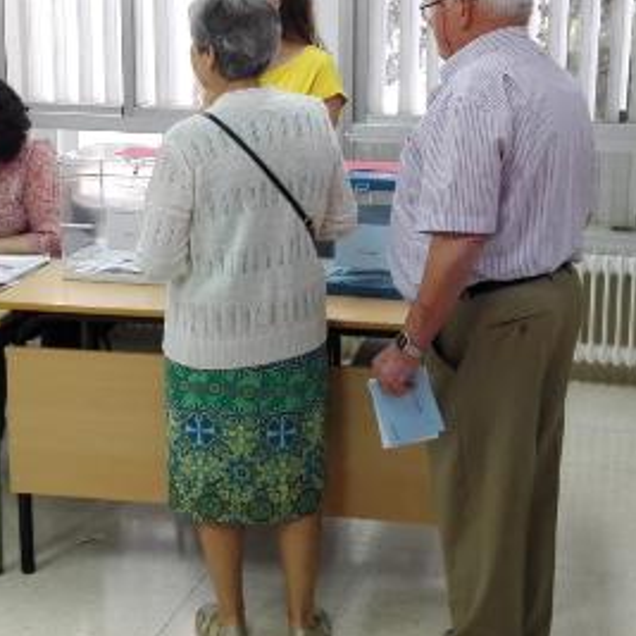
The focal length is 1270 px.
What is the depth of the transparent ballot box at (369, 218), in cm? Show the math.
Endpoints: (369, 161), (361, 272)
Actual span ≈ 25.2 cm
Span in pixels = √((369 - 361)² + (272 - 161)²) = 111 px
Depth = focal length × actual span / span in pixels = 1270 × 25.2 / 111 = 288.3 cm
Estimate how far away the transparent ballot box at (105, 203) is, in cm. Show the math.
Endpoints: (110, 142), (110, 280)
Actual span ≈ 35.4 cm
Span in pixels = 280 - 142 = 138 px
Depth = focal length × actual span / span in pixels = 1270 × 35.4 / 138 = 325.8 cm
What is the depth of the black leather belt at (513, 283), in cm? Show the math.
Endpoints: (463, 291), (574, 267)
Actual span ≈ 19.4 cm
Span in pixels = √((574 - 463)² + (291 - 267)²) = 114 px
Depth = focal length × actual span / span in pixels = 1270 × 19.4 / 114 = 216.1 cm
